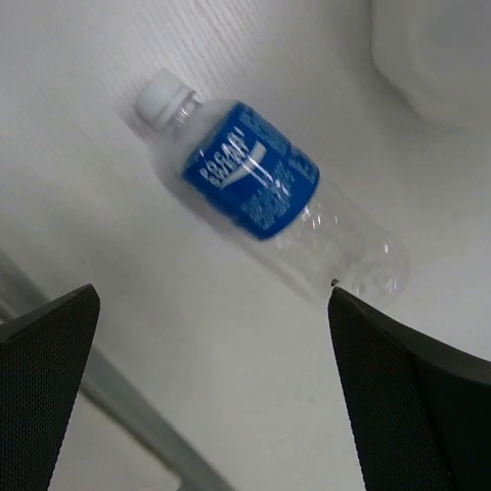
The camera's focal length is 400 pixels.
- How much is the width of the labelled bottle (centimeters)? Tell me briefly.
- Roughly 6.0 centimetres.
